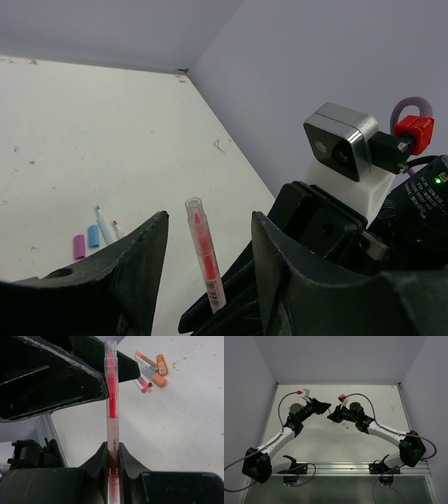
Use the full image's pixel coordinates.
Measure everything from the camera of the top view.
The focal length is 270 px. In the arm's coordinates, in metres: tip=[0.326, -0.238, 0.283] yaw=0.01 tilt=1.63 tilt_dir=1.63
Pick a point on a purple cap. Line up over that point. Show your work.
Purple cap: pixel (78, 246)
Where the gripper would land: (63, 333)
Offset right in the image ≈ -0.022 m (measured in the arm's xy plane; from this camera angle, the point appears right of the landing spot)
Offset up in the image ≈ 0.095 m
Image right, in the arm's axes = (cos(yaw), sin(yaw)) = (cos(0.01), sin(0.01)) = (1.000, 0.010)
Image up, in the arm's axes = (-sin(yaw), cos(yaw)) = (-0.010, 1.000)
Move = offset right * image right + offset up * image up = -0.022 * (1.000, 0.010) + 0.095 * (-0.010, 1.000) = (-0.023, 0.095) m
Goal = tip + move = (0.326, -0.238) + (-0.023, 0.095) = (0.303, -0.143) m
Distance to move = sqrt((-0.023)^2 + 0.095^2) = 0.098 m
Already lined up (within 0.02 m)? 0.098 >= 0.02, so no
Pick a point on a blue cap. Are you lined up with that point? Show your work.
Blue cap: pixel (94, 235)
Where the gripper would land: (63, 333)
Offset right in the image ≈ -0.010 m (measured in the arm's xy plane; from this camera angle, the point appears right of the landing spot)
Offset up in the image ≈ 0.117 m
Image right, in the arm's axes = (cos(yaw), sin(yaw)) = (cos(0.01), sin(0.01)) = (1.000, 0.010)
Image up, in the arm's axes = (-sin(yaw), cos(yaw)) = (-0.010, 1.000)
Move = offset right * image right + offset up * image up = -0.010 * (1.000, 0.010) + 0.117 * (-0.010, 1.000) = (-0.011, 0.117) m
Goal = tip + move = (0.326, -0.238) + (-0.011, 0.117) = (0.315, -0.121) m
Distance to move = sqrt((-0.011)^2 + 0.117^2) = 0.118 m
Lined up (within 0.02 m)? 0.118 >= 0.02, so no
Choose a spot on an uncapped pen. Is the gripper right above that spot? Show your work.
Uncapped pen: pixel (105, 224)
Where the gripper would land: (63, 333)
Offset right in the image ≈ -0.001 m
Offset up in the image ≈ 0.139 m
Image right, in the arm's axes = (cos(yaw), sin(yaw)) = (cos(0.01), sin(0.01)) = (1.000, 0.010)
Image up, in the arm's axes = (-sin(yaw), cos(yaw)) = (-0.010, 1.000)
Move = offset right * image right + offset up * image up = -0.001 * (1.000, 0.010) + 0.139 * (-0.010, 1.000) = (-0.002, 0.139) m
Goal = tip + move = (0.326, -0.238) + (-0.002, 0.139) = (0.324, -0.099) m
Distance to move = sqrt((-0.002)^2 + 0.139^2) = 0.139 m
Lined up (within 0.02 m)? 0.139 >= 0.02, so no
